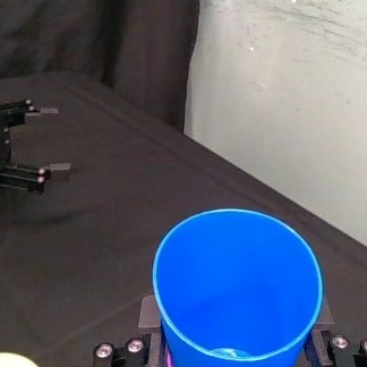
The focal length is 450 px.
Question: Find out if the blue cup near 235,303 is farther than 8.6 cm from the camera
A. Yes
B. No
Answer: A

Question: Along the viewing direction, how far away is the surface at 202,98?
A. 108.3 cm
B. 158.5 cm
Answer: A

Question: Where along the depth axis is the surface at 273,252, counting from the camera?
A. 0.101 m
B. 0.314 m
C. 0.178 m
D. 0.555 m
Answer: C

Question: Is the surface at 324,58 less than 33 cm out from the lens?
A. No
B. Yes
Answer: A

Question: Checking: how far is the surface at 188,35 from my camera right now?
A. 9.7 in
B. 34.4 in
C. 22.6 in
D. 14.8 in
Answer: B

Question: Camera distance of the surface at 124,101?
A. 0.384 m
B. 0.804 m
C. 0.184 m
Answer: B

